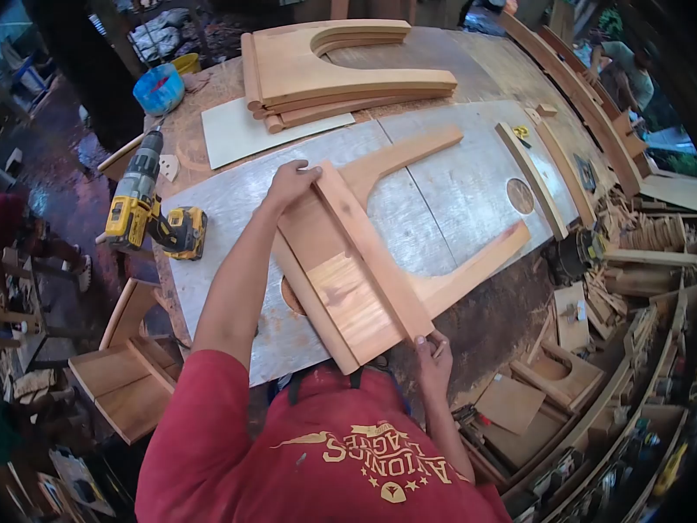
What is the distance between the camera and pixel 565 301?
1523 millimetres

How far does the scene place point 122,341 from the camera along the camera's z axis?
2.621 feet

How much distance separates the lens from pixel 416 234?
58.4cm

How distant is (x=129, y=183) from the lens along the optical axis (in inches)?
11.03

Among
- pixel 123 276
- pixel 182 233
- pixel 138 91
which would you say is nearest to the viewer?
pixel 182 233

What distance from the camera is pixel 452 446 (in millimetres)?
365

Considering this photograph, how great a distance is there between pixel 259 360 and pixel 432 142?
0.65m

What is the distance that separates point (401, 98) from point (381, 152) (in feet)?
0.66

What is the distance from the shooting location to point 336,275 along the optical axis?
1.680 feet

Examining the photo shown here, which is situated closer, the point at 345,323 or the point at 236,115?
the point at 345,323

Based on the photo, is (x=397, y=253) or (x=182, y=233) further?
(x=397, y=253)

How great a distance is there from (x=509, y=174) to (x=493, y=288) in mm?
1033

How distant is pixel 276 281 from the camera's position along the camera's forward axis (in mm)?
527

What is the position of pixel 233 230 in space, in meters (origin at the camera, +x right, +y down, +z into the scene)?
(-0.251, -0.068, 0.547)

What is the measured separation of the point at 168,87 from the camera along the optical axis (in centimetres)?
53.0

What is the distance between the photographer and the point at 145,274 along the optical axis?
134.7 centimetres

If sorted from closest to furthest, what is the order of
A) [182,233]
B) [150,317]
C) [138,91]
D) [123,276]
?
1. [182,233]
2. [138,91]
3. [150,317]
4. [123,276]

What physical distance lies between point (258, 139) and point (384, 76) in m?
0.36

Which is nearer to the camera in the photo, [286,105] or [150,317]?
[286,105]

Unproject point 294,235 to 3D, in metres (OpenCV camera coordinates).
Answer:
(-0.108, -0.051, 0.527)

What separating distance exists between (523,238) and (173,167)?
3.043 ft

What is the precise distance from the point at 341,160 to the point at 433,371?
1.596 feet

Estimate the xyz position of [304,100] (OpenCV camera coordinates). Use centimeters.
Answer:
(-10.0, -38.3, 54.9)
